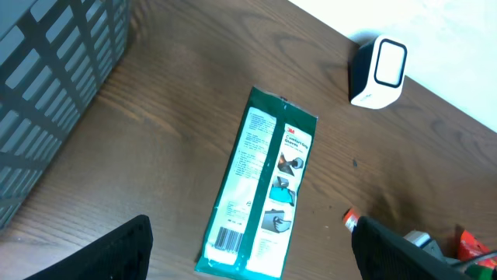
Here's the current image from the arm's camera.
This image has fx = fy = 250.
Query: How should I move — left/right, up/down — so the gripper aims at the white barcode label seen at (228,240)? Roughly is fine.
Result: left by 0.03 meters / down by 0.22 meters
Query: Teleop check — nudging the hand 0.4 meters forward, would it still be short of the white barcode label seen at (228,240)? (yes/no)
Result: no
